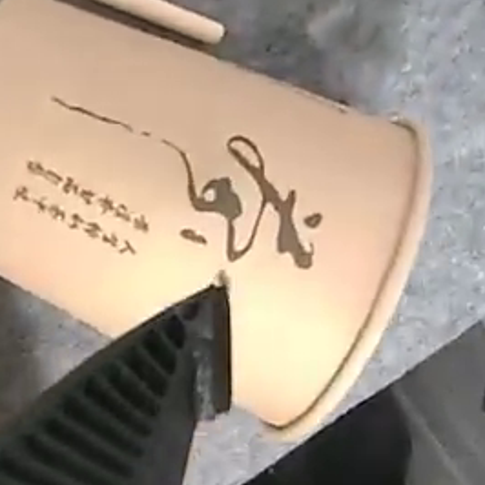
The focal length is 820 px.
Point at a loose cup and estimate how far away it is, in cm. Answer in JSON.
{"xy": [165, 201], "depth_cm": 14.3}
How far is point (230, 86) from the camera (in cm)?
15.5
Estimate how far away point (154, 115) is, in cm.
14.6
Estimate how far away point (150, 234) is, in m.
0.143
